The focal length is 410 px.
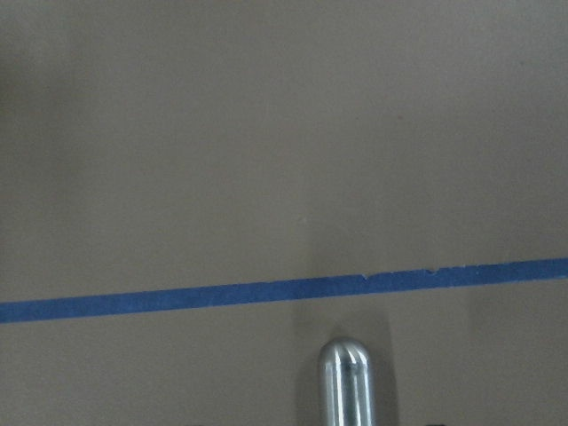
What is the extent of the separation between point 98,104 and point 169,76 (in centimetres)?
3.8

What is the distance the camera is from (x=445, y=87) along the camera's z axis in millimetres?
207

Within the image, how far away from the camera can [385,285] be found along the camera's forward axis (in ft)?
0.658

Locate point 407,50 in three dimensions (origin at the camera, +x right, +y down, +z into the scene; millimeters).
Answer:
(62, -83, 208)

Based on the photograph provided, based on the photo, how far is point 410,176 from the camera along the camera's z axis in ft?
0.669

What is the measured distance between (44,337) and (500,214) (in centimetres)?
23.0

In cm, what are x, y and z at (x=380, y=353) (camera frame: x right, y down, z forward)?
(4.6, 6.6, 19.9)

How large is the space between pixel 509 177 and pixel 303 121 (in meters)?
0.105

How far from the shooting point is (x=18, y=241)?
20.3 centimetres

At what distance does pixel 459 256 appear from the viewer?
0.201 metres

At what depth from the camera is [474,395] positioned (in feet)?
0.647

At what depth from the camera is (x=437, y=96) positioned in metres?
0.206

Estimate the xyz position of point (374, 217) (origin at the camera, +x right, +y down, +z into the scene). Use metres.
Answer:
(0.044, 0.001, 0.203)

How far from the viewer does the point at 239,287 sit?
20.1cm

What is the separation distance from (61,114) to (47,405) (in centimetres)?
14.2

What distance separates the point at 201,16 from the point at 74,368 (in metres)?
0.185

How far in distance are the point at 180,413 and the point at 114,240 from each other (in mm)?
89

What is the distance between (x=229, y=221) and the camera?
0.203 meters
